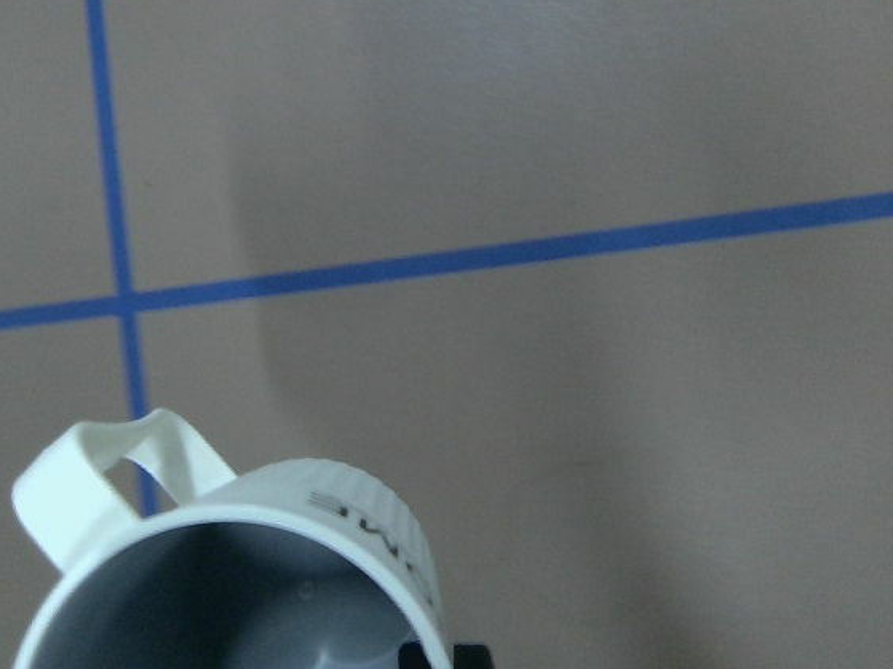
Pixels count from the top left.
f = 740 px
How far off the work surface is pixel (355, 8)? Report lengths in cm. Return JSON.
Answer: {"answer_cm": 0.0}
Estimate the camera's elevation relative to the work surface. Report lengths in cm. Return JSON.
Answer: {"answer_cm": 33.0}
